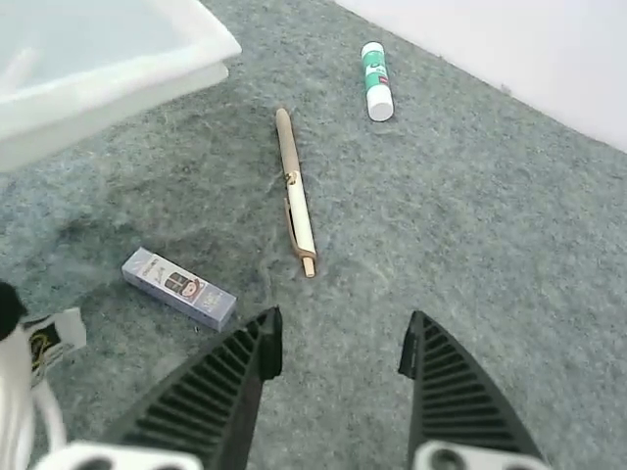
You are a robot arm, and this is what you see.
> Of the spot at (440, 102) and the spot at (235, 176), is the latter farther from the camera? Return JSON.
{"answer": false}
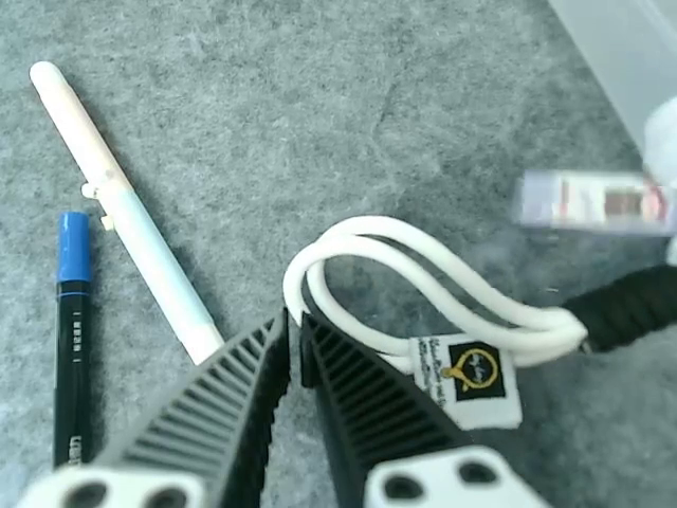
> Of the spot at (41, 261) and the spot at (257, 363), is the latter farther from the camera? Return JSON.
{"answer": false}
